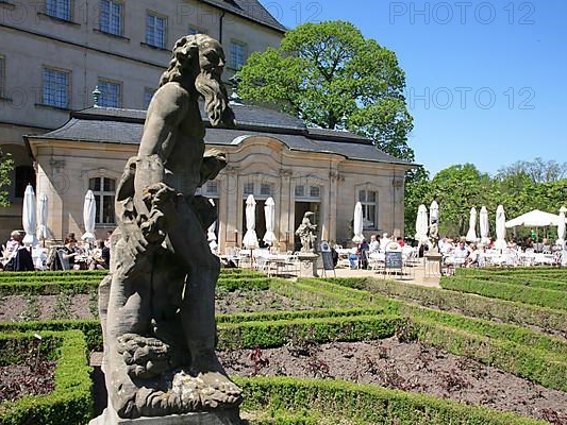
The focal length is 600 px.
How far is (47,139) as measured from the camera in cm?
2293

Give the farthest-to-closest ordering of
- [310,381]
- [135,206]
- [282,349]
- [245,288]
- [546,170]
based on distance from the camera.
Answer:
[546,170] → [245,288] → [282,349] → [310,381] → [135,206]

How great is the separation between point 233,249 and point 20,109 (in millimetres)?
15639

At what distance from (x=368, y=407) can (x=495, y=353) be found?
121 inches

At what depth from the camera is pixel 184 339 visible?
4.33 m

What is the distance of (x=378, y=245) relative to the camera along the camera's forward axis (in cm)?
2480

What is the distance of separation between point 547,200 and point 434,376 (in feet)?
112

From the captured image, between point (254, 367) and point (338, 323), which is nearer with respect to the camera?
point (254, 367)

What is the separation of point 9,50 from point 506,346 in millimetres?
29479

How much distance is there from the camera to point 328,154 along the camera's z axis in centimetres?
2770

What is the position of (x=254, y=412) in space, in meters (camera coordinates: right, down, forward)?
(-0.29, 2.01, 6.01)

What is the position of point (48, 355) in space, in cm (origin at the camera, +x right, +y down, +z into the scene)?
(-308, 188, 787)

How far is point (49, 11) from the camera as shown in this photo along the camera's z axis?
32.0 m

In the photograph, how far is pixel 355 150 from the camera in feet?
102

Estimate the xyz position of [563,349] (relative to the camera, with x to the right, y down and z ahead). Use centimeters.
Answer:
(394, 193, 849)

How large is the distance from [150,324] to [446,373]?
491cm

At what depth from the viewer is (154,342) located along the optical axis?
4082 millimetres

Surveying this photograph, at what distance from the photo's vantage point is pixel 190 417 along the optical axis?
3978 mm

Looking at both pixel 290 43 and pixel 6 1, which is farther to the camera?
pixel 290 43

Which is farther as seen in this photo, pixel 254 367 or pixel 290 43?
pixel 290 43

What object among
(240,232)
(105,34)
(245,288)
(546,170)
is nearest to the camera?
(245,288)

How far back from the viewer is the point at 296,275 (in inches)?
770

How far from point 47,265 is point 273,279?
7234 millimetres
